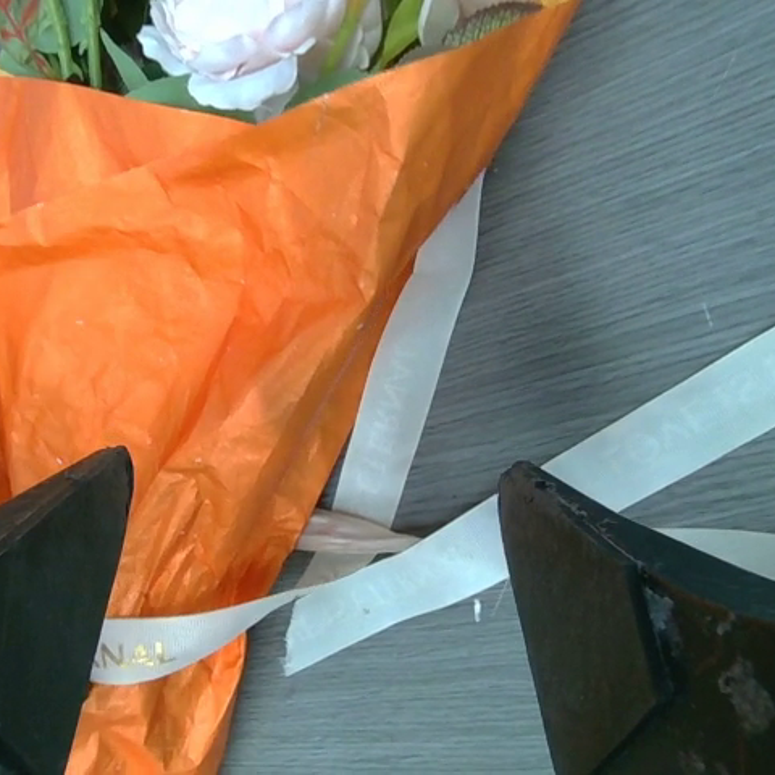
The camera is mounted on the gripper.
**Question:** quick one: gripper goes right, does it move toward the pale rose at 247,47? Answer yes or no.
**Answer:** no

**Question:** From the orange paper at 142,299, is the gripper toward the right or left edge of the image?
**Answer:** right

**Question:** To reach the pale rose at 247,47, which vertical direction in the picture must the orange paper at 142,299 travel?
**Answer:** up

